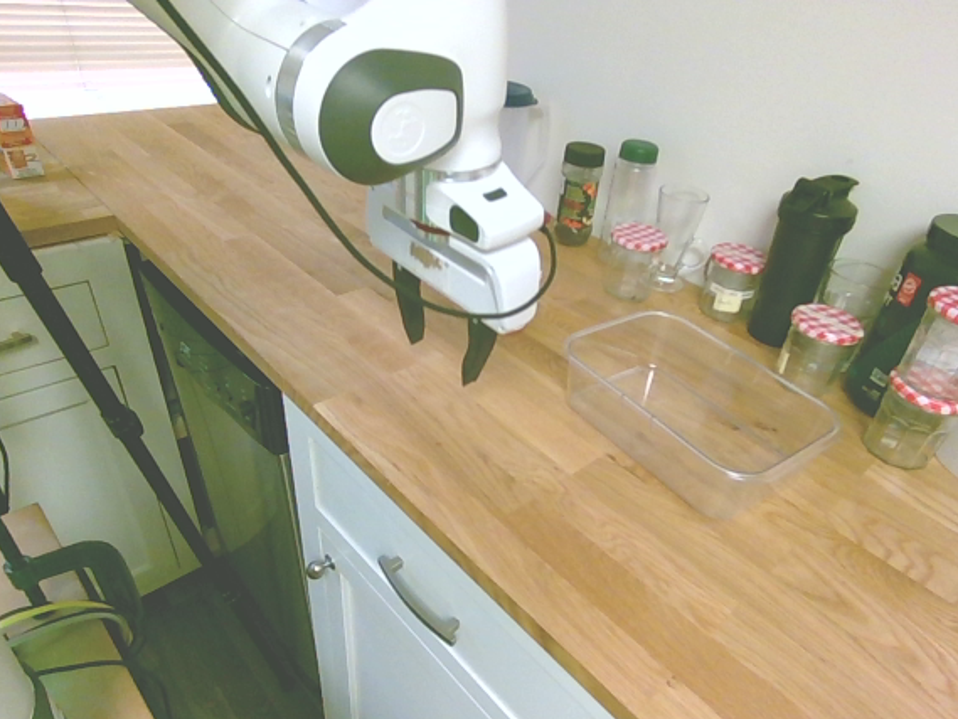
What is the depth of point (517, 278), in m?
0.539
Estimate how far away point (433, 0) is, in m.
0.428
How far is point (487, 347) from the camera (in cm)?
63.9
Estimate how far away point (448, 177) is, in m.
0.513
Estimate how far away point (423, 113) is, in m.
0.431
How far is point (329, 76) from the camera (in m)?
0.404
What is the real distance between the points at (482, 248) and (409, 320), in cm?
18.2
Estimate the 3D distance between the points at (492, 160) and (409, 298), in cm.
18.2
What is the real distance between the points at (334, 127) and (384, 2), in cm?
9.3
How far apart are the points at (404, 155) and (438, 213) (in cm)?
9.1
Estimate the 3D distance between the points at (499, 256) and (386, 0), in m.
0.187
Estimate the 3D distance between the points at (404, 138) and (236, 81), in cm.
12.9
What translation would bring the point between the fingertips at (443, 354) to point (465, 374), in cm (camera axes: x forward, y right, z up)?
-3.3, 2.5, -2.2
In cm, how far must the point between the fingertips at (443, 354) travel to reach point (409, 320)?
4.9
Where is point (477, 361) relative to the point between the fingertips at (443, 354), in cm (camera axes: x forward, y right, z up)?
-4.5, 3.7, -1.0
